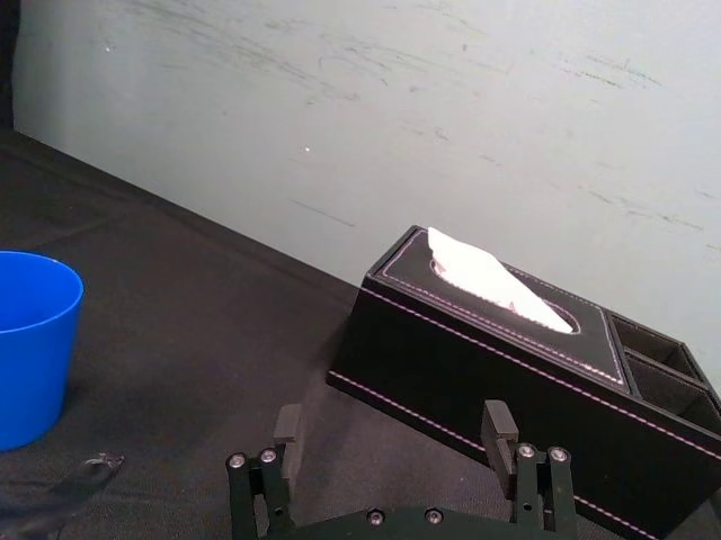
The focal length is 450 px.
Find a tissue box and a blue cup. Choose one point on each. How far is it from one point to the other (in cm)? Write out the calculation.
Tissue box: pixel (612, 390), depth ~ 25.3 cm
Blue cup: pixel (41, 289), depth ~ 22.4 cm
Gap across the image ~ 31.3 cm
Depth gap = 25.3 - 22.4 = 2.9 cm
Total distance = sqrt(gap across the image**2 + depth gap**2) = sqrt(31.3**2 + 2.9**2) = 31.4 cm
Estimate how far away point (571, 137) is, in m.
0.57
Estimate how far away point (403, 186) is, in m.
0.66
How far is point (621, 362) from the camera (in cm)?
28.7
